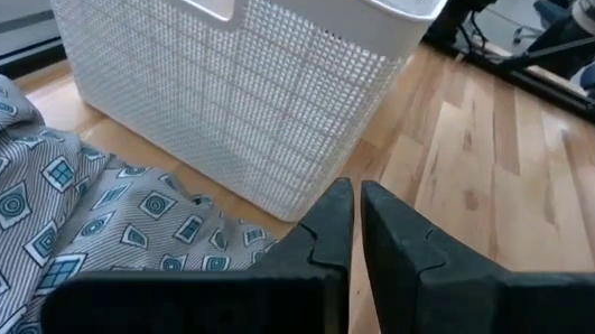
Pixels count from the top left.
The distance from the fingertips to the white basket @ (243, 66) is 16.1 centimeters.
